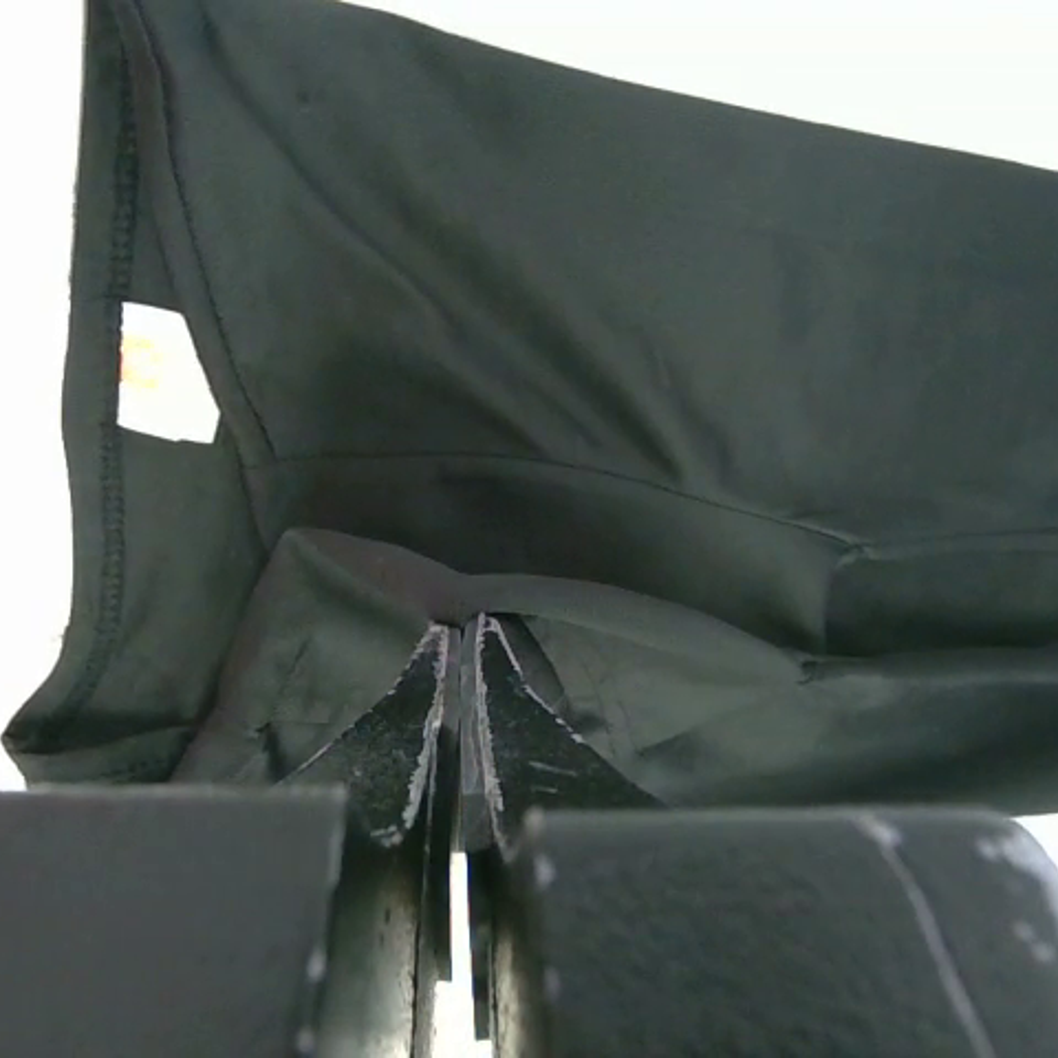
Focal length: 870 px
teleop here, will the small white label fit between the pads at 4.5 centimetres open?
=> Yes.
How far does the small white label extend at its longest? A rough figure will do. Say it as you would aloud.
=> Three centimetres.
